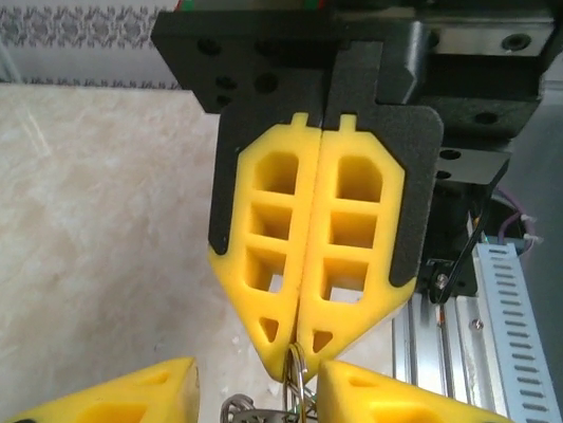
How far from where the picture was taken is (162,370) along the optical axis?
0.267 feet

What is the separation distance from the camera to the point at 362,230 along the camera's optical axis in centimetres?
10.2

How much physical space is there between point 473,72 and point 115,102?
2.192 ft

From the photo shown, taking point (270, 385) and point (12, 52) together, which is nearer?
point (270, 385)

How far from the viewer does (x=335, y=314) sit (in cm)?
9.7

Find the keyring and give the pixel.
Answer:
(295, 388)

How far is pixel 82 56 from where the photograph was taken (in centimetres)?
75.6

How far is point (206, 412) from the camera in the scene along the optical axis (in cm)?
34.3

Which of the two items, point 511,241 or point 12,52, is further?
point 12,52

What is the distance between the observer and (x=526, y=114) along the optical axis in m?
0.117

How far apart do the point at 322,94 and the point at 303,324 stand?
0.055 metres

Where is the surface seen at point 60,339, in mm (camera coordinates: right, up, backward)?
(-217, -126, -389)

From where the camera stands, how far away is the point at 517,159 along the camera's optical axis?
0.554 metres

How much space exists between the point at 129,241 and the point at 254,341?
409 millimetres

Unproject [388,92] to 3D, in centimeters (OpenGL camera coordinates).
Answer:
(2.4, 2.6, -9.5)

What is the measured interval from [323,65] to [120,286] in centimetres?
39.0

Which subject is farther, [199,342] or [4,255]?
[4,255]

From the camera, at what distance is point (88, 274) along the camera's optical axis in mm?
443
